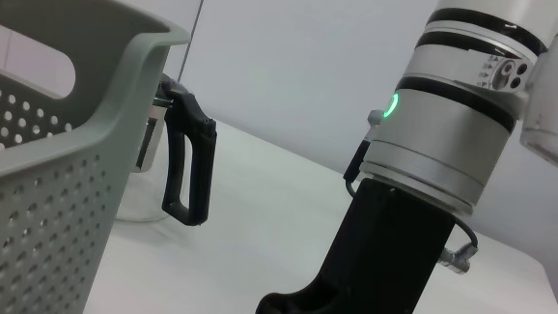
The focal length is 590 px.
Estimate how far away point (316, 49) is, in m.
0.835
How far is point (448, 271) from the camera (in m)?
0.652
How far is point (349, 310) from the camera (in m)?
0.276
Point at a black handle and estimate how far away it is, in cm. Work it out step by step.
Position in the image: (185, 118)
Endpoints: (187, 91), (191, 225)
Span in pixels = √((191 − 187)² + (225 − 91)²) = 134 px
Real span ≈ 11.1 cm
Depth = focal length × real span / span in pixels = 590 × 11.1 / 134 = 48.9 cm
